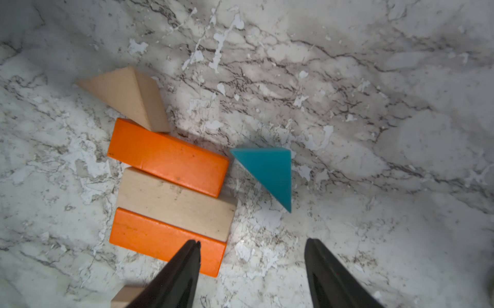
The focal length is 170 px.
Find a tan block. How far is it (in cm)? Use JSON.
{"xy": [151, 197], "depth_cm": 13.1}
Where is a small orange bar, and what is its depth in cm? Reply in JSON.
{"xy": [139, 233], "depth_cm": 13.3}
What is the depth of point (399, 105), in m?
0.14
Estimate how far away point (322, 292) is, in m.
0.07
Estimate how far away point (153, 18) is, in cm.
13.3
